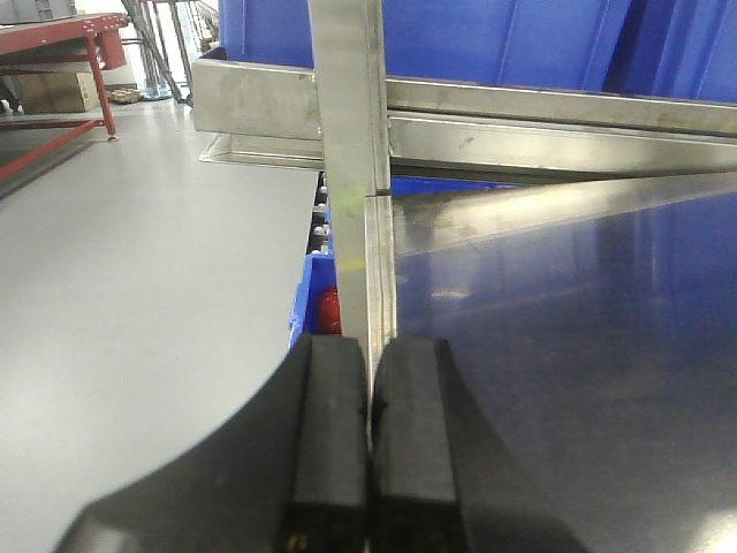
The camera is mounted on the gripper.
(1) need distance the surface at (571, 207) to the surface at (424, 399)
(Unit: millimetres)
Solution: About 466 mm
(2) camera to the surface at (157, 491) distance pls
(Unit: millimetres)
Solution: About 66 mm
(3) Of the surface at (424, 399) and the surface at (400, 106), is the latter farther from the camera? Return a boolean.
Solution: True
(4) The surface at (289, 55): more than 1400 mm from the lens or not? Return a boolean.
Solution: False
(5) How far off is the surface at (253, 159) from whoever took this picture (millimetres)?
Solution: About 599 mm
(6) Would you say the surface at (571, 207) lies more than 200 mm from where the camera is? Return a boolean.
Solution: True
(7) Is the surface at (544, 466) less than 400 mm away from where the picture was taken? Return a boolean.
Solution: True
